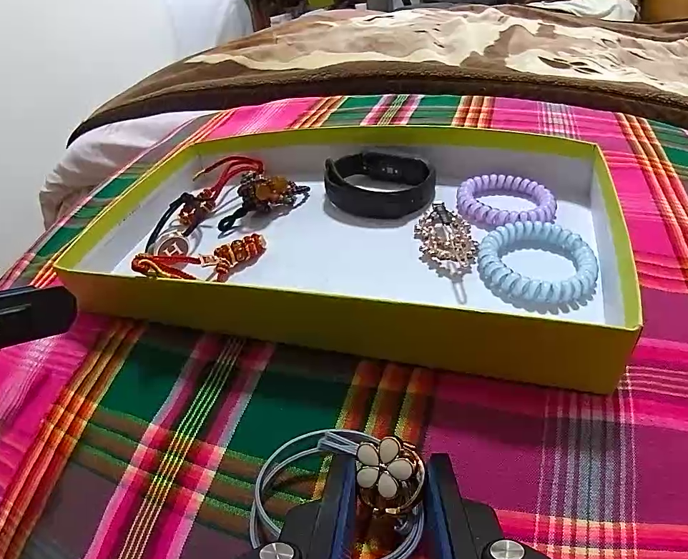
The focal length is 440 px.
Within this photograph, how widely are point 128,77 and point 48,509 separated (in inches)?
73.81

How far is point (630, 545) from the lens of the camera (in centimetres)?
9.0

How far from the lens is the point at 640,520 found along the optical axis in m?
0.09

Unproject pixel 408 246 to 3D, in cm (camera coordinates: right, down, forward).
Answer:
(3.0, -1.6, 21.0)

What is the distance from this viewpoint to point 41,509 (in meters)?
0.13

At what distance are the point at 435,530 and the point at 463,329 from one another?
66 millimetres

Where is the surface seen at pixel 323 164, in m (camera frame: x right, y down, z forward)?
(-0.014, -0.075, 0.281)

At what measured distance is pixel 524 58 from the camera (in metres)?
0.76

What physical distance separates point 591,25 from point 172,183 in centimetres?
161.8

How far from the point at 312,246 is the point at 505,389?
0.396ft

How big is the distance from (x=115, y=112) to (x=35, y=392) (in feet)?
2.28

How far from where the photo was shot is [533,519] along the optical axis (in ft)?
0.34

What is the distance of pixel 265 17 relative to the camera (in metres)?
2.24

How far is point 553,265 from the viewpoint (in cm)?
18.4

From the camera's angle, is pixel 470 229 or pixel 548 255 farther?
pixel 470 229

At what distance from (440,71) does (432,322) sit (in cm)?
47.6

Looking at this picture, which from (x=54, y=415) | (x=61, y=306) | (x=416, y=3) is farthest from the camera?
(x=416, y=3)

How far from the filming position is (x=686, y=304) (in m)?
0.15

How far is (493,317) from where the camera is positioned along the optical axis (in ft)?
0.41

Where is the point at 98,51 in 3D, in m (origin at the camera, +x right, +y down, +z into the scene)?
(-0.965, -0.934, 1.366)

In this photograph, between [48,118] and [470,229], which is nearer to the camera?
[470,229]

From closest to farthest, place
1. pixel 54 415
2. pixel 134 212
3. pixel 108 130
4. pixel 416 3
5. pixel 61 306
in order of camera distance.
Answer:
pixel 61 306
pixel 54 415
pixel 134 212
pixel 108 130
pixel 416 3

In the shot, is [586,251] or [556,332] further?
[586,251]
